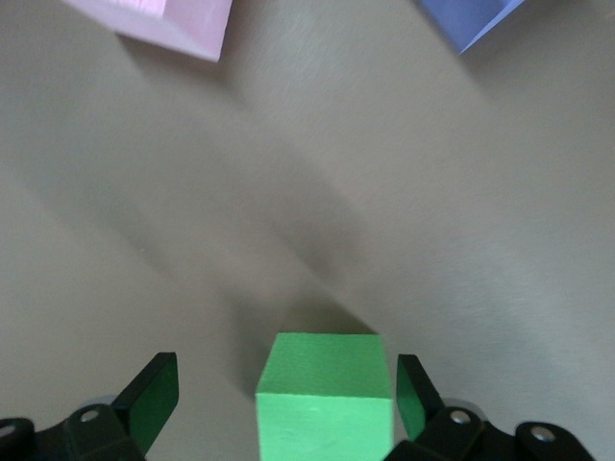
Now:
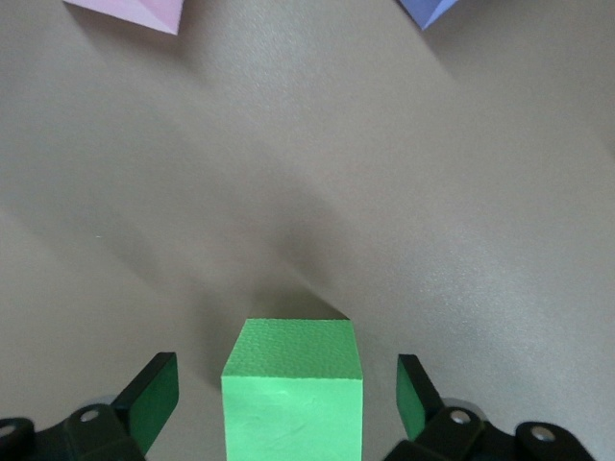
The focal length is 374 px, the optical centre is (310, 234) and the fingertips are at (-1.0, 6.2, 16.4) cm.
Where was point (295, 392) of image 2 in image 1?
[326, 410]
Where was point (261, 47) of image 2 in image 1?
[299, 72]
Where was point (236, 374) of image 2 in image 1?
[270, 390]
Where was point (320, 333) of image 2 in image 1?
[350, 349]
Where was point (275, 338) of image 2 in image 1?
[306, 354]
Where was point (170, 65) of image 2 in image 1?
[212, 90]
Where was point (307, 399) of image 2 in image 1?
[337, 416]
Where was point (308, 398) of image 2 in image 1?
[339, 415]
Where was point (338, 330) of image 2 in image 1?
[368, 347]
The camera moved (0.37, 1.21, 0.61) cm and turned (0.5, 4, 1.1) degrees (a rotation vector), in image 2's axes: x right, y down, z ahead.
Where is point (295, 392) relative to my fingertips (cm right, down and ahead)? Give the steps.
Match in image 1: (326, 410)
Lens distortion: small
Corrected for the turn = (326, 410) rotated by (-0.5, -4, -1.1) degrees = (303, 414)
Shift in y = 414 - 392 = 22 px
Pixels from centre = 414 - 234 = 180 px
Depth = (focal length * move down - pixels from centre * move ahead) / shift = (374 * 1.21 - 180 * 0.61) / 22 = (452.54 - 109.8) / 22 = 342.74 / 22 = 15.6 cm
Right of the camera = (x - centre x) * depth / focal length = (295 - 310) * 15.6 / 374 = -0.6 cm
Down from the camera = (y - centre y) * depth / focal length = (392 - 234) * 15.6 / 374 = 6.6 cm
Offset = (right, down, depth) - fingertips = (-0.6, 6.6, 15.6) - (-1.0, 6.2, 16.4) = (0.4, 0.4, -0.8) cm
If I closed now, would that point be between the fingertips? yes
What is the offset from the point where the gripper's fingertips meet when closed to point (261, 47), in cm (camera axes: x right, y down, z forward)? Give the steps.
Match in image 1: (299, 72)
Lens distortion: small
Corrected for the turn = (299, 72) rotated by (-0.5, -4, -1.1) degrees = (270, 76)
Shift in y = 76 - 47 = 29 px
Pixels from centre = 76 - 234 = -158 px
Depth = (focal length * move down - pixels from centre * move ahead) / shift = (374 * 1.21 - (-158) * 0.61) / 29 = (452.54 - (-96.38)) / 29 = 548.92 / 29 = 18.9 cm
Right of the camera: about -2.5 cm
Down from the camera: about -9.6 cm
Offset = (right, down, depth) - fingertips = (-2.5, -9.6, 18.9) - (-1.0, 6.2, 16.4) = (-1.5, -15.8, 2.5) cm
If I closed now, would that point be between the fingertips? no
